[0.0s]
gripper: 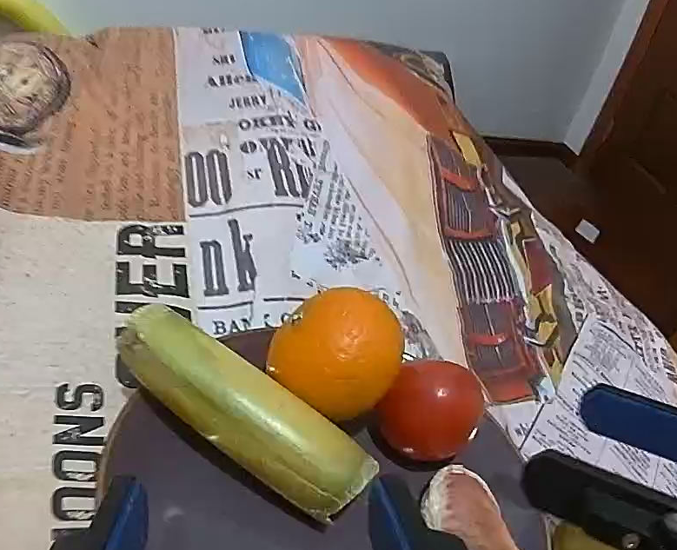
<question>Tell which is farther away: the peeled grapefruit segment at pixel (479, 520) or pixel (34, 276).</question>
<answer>Pixel (34, 276)</answer>
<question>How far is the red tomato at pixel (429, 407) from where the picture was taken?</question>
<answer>About 22.3 centimeters</answer>
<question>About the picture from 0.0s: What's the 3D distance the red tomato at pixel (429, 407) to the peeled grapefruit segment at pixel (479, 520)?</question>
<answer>About 5.3 centimeters</answer>
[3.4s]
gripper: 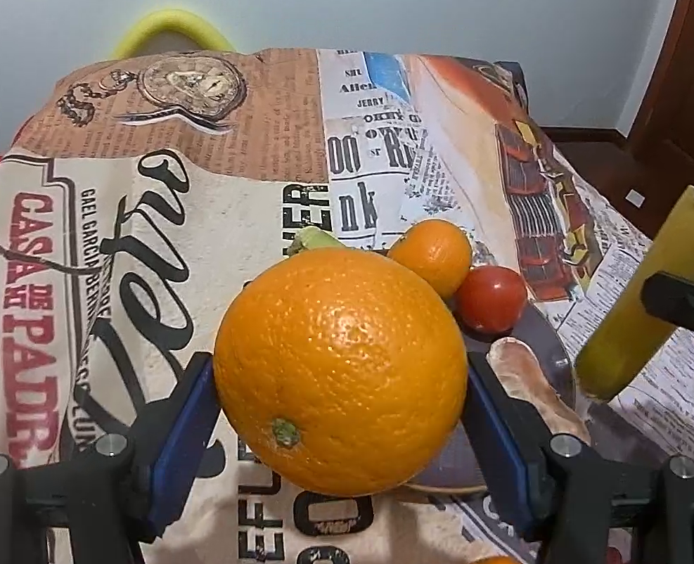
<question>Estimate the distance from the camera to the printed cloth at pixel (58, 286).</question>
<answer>About 26.0 centimeters</answer>
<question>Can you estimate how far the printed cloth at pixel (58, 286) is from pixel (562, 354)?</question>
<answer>About 35.8 centimeters</answer>
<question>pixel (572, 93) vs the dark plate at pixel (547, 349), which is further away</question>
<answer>Pixel (572, 93)</answer>
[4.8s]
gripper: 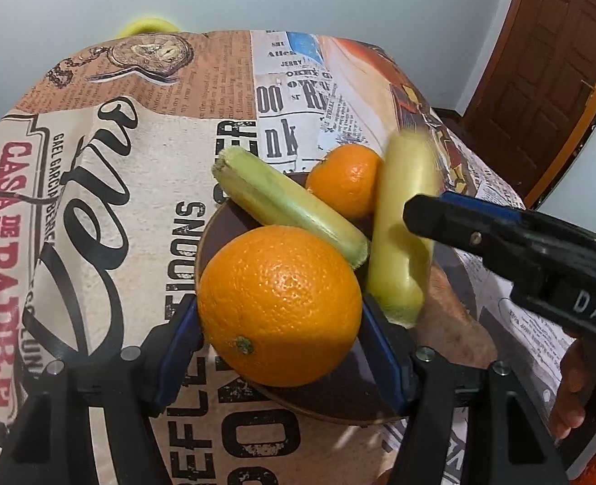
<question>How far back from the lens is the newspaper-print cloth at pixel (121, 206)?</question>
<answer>About 18.1 centimeters</answer>
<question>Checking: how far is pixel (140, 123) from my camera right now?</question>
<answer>About 22.3 centimeters</answer>
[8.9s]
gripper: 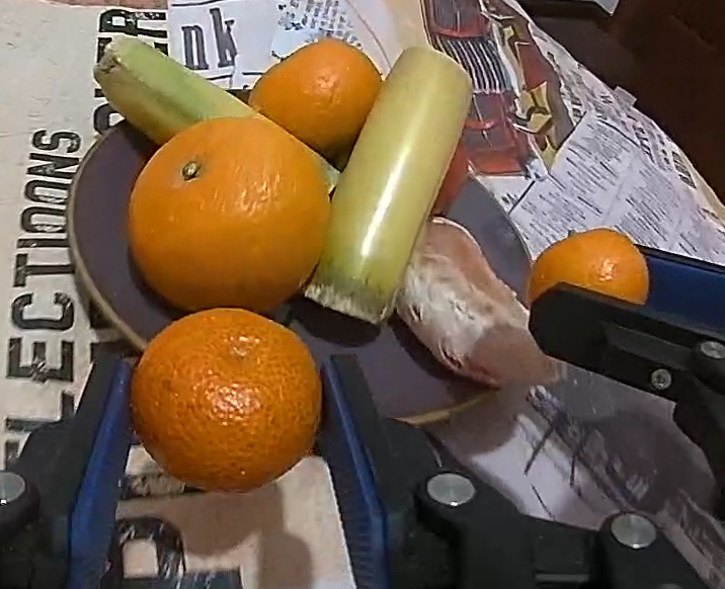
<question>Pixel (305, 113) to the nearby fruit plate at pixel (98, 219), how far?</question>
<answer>About 9.6 centimeters</answer>
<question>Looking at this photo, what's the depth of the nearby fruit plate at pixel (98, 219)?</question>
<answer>About 21.1 centimeters</answer>
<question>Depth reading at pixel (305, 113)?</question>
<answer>About 25.0 centimeters</answer>
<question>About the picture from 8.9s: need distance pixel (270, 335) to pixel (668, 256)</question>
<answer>About 11.9 centimeters</answer>
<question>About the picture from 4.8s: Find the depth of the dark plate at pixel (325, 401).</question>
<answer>About 11.6 centimeters</answer>
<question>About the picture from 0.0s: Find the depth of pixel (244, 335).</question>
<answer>About 25.4 centimeters</answer>
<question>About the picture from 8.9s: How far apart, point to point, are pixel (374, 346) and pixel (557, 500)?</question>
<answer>About 9.4 centimeters</answer>
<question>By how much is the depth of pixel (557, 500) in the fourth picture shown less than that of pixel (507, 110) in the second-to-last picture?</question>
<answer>112.7 centimeters</answer>
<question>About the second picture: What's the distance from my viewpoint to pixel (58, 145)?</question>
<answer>About 33.4 centimeters</answer>
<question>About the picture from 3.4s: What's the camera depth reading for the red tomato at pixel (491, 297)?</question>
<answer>About 27.1 centimeters</answer>
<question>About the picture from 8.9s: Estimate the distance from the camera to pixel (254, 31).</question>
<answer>About 34.5 centimeters</answer>
